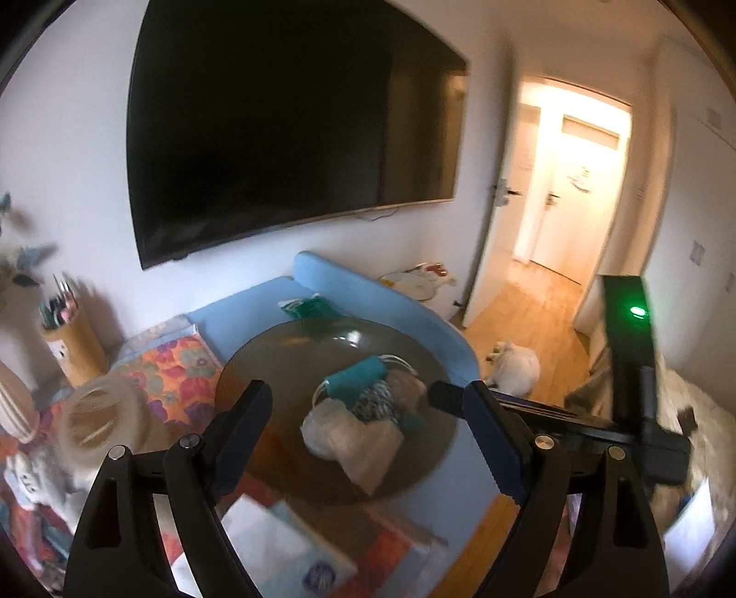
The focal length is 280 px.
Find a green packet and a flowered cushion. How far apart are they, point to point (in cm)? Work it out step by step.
Green packet: at (313, 308), depth ≈ 53.3 cm
Flowered cushion: at (175, 368), depth ≈ 35.5 cm
Offset in the image plane ≈ 21.2 cm
Depth offset = 53.3 - 35.5 = 17.8 cm
Straight-line distance = √(offset in the image plane² + depth offset²) = √(21.2² + 17.8²) = 27.7 cm
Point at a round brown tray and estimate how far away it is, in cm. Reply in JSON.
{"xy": [276, 368], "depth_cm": 35.7}
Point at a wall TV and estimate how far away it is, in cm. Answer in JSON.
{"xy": [285, 129], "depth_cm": 37.7}
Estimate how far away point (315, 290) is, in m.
0.604
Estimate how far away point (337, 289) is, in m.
0.555
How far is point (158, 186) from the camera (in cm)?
27.4
